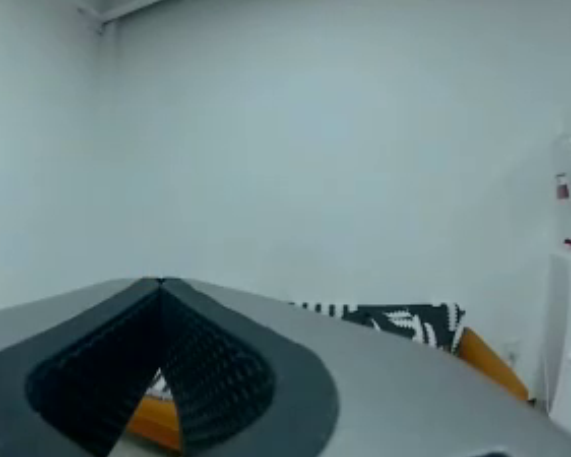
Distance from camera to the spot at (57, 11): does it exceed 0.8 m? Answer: yes
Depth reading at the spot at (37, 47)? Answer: approximately 1.31 m
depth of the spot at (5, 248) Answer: approximately 1.33 m
